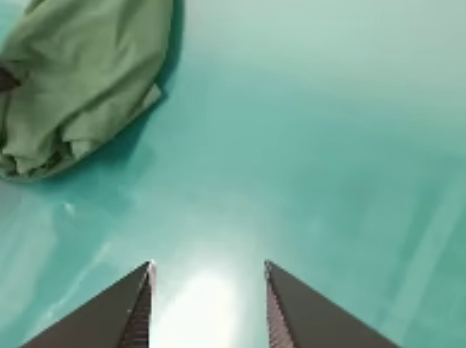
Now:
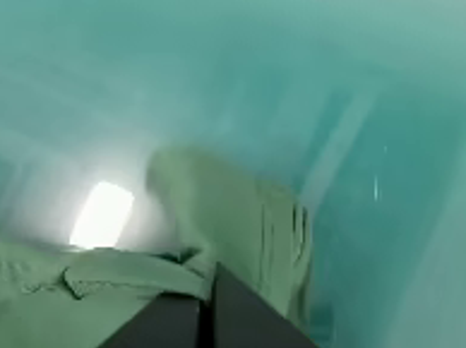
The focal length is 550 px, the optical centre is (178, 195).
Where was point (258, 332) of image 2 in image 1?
on the gripper
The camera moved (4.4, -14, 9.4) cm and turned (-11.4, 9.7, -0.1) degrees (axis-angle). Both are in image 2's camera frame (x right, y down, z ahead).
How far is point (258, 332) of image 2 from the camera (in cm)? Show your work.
In image 1: it moves with the camera, so can't triangulate
Depth ≈ 11.7 cm
